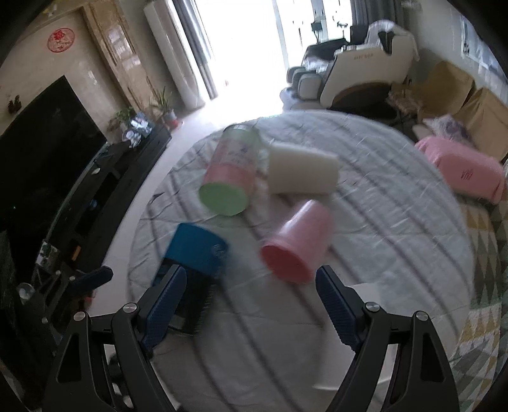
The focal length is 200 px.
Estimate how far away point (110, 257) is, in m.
1.14
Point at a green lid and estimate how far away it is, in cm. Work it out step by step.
Position in the image: (224, 199)
Edge pixels: (199, 192), (247, 205)
Apparent span = sqrt((247 - 199)^2 + (205 - 192)^2) = 50 px
Actual span: about 6.1 cm
Depth = focal length * actual span / apparent span = 200 * 6.1 / 50 = 24.4 cm
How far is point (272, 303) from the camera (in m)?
0.19
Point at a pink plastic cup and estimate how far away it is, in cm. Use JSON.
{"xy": [293, 254], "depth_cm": 15.6}
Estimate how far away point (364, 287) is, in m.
0.13
